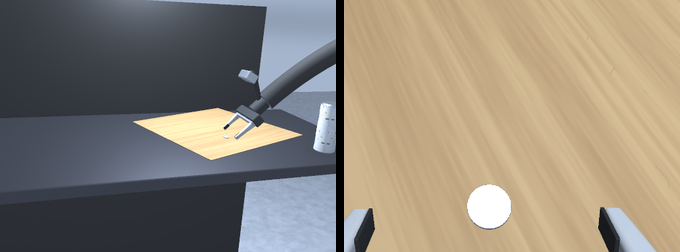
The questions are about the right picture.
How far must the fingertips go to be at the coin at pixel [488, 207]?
0.5 in

